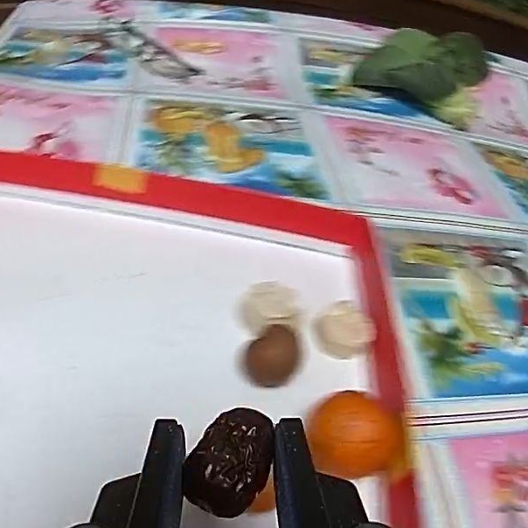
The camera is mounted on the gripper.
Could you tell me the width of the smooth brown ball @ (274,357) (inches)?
Maybe 1.0 in.
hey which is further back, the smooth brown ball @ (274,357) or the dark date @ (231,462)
the smooth brown ball
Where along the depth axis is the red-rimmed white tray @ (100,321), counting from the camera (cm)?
22.1 cm from the camera.
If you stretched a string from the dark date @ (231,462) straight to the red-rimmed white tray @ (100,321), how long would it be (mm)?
Just about 122 mm.
